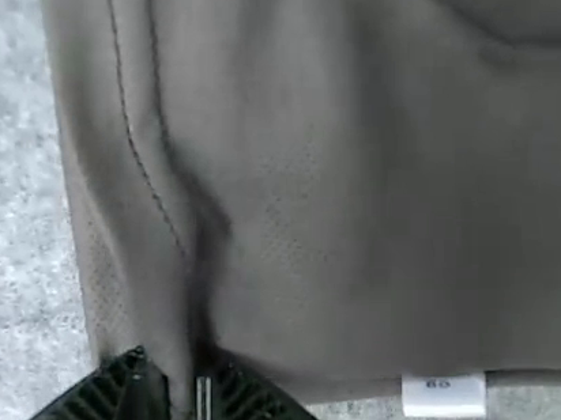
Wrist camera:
**How far away does the white label sit from the point where this was shot?
A) 8.5 cm
B) 13.8 cm
C) 5.2 cm**
B

**What is the length of the white label at its widest or tallest, whichever is longer?
A) 1.8 cm
B) 5.0 cm
C) 8.3 cm
D) 3.0 cm**
A

